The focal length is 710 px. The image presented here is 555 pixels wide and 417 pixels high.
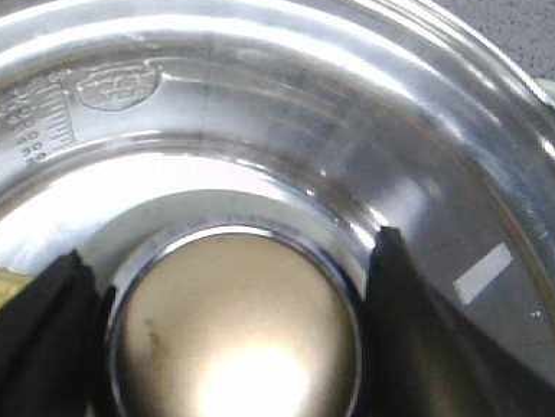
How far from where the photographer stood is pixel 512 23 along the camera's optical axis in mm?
393

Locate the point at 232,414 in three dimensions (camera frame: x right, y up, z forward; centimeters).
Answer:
(-0.6, -2.9, 10.3)

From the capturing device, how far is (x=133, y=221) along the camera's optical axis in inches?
9.09

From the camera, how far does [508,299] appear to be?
0.710 ft

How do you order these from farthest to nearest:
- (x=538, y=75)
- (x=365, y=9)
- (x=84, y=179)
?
(x=538, y=75), (x=84, y=179), (x=365, y=9)

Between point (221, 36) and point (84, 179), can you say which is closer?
point (221, 36)

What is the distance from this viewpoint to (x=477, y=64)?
20.3 centimetres

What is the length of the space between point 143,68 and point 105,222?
6.3 cm

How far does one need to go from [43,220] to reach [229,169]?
70 mm

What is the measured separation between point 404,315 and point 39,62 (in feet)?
0.464

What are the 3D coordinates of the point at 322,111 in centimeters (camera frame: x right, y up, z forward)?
(1.5, 3.2, 23.0)

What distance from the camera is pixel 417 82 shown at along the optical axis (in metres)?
0.210

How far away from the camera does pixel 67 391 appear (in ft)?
0.332

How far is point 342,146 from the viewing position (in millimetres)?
238

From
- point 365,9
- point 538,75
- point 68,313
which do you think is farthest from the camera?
point 538,75

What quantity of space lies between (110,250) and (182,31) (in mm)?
70

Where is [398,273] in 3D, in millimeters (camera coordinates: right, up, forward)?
(19, -10, 111)

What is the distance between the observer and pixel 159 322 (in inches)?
4.17

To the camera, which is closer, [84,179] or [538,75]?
[84,179]

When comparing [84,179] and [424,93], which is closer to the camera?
[424,93]

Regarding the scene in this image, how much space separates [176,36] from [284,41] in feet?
0.108

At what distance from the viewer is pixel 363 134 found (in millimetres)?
229

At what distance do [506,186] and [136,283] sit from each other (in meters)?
0.135
